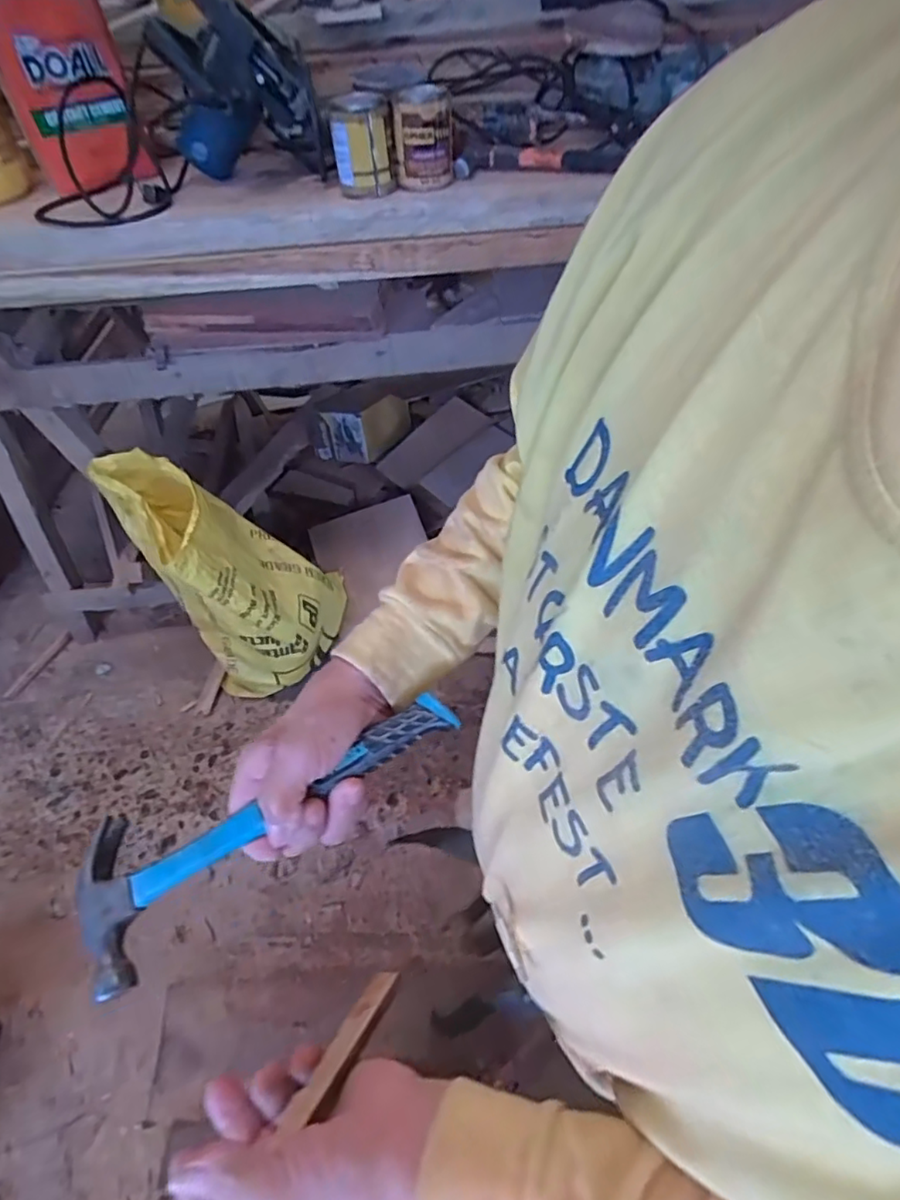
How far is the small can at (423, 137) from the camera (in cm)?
88.6
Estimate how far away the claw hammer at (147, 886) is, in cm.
39.4
